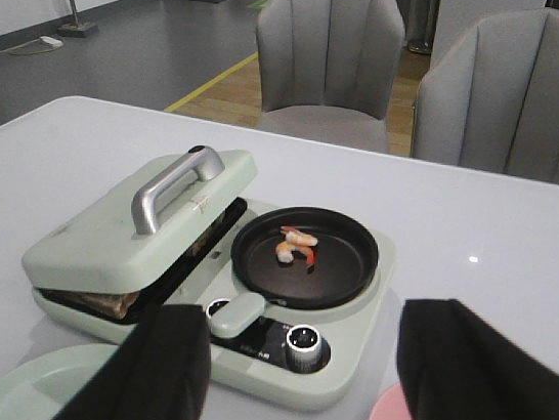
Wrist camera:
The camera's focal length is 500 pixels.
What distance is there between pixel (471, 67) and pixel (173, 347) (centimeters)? 126.5 centimeters
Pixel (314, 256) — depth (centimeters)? 58.2 centimeters
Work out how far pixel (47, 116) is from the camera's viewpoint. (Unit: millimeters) 1043 millimeters
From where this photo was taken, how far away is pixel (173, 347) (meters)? 0.093 meters
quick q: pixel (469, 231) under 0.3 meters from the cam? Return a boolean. false
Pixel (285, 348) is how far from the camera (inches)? 18.4 inches
